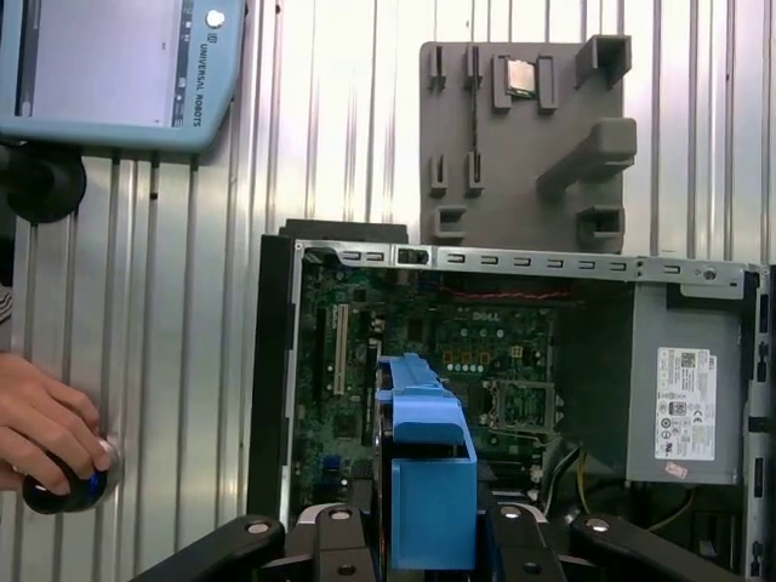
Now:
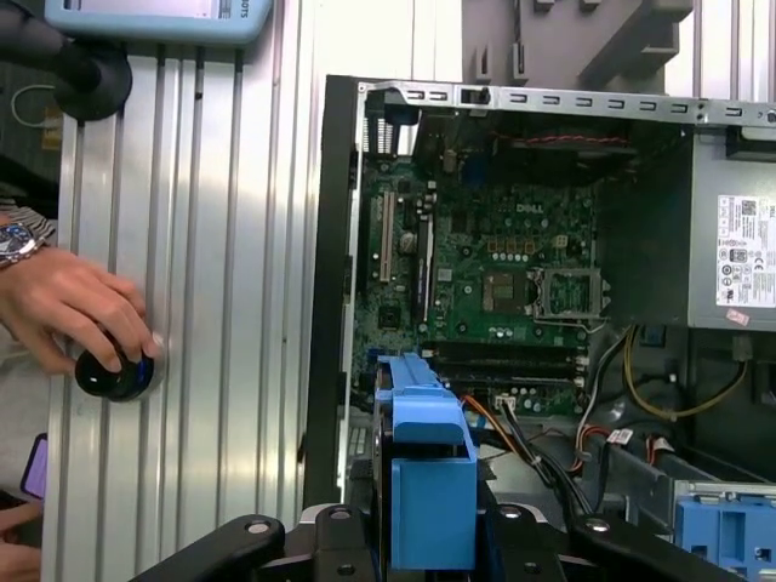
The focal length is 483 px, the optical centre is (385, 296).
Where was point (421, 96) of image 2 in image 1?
[357, 256]
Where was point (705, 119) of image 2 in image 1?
[643, 276]
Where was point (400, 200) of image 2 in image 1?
[355, 311]
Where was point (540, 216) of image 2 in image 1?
[496, 324]
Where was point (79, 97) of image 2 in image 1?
[32, 201]
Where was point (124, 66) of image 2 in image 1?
[78, 167]
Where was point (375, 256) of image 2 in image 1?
[329, 368]
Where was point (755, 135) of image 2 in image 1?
[693, 292]
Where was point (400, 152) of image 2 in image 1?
hidden
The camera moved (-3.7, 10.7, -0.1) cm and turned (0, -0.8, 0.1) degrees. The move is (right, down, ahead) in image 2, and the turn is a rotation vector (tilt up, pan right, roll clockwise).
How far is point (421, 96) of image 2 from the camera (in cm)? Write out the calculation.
Same point in image 1: (357, 256)
Lens distortion: small
Without the rotation = (357, 256) rotated by (0, 0.8, -0.1) degrees = (364, 256)
Parallax in y = 256 - 96 = 160 px
Pixels from centre = 256 - 296 = -40 px
Depth = (focal length × move down - pixels from centre × move ahead) / parallax = (483 × 10.7 - (-40) × (-0.1)) / 160 = (5168.1 - 4) / 160 = 5164.1 / 160 = 32.3 cm
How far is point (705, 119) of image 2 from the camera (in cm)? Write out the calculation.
Same point in image 1: (643, 276)
Lens distortion: small
Without the rotation = (643, 276) rotated by (0, 0.8, -0.1) degrees = (652, 275)
Parallax in y = 275 - 119 = 156 px
Pixels from centre = 275 - 296 = -21 px
Depth = (focal length × move down - pixels from centre × move ahead) / parallax = (483 × 10.7 - (-21) × (-0.1)) / 156 = (5168.1 - 2.1) / 156 = 5166 / 156 = 33.1 cm
